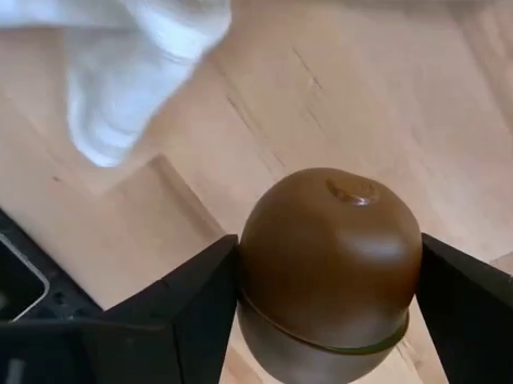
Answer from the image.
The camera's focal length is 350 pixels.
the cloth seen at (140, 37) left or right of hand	Left
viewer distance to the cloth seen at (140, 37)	10.1 cm
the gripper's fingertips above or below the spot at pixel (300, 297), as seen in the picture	Above
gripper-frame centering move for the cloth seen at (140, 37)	Left by 5.5 cm, up by 6.1 cm
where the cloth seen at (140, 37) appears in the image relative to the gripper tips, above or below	Above
